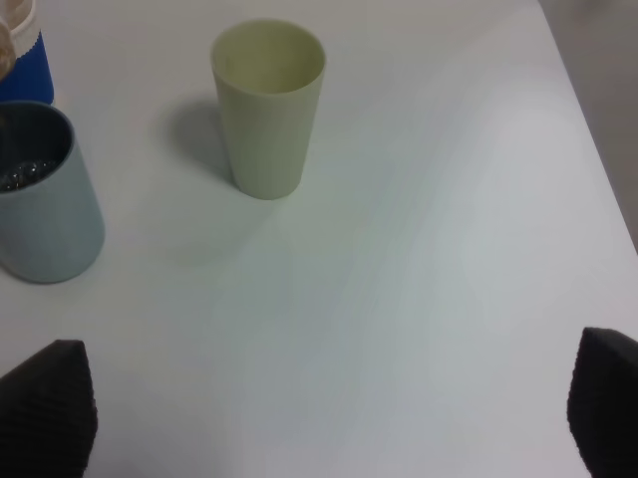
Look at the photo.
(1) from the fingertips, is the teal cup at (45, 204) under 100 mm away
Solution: No
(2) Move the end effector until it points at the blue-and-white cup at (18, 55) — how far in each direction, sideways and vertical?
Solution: Left by 207 mm, up by 34 mm
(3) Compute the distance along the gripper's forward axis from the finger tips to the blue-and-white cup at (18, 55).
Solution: 334 mm
